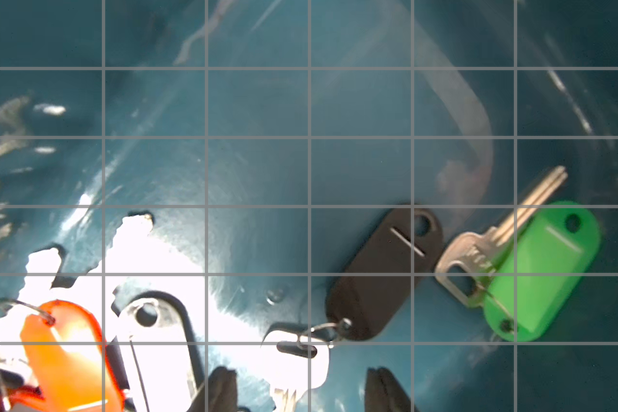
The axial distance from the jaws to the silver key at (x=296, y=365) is 0.7 inches.
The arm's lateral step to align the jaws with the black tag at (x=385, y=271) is 1.1 inches right.
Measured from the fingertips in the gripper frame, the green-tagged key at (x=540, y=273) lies 3.1 inches right, 0.7 inches up and 0.9 inches forward.
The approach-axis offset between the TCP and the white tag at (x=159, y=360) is 0.5 inches.
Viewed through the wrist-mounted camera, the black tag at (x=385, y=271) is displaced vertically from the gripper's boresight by 0.7 inches up.
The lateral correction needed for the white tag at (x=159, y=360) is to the left.
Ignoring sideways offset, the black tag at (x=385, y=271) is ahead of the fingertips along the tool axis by 1.0 inches.
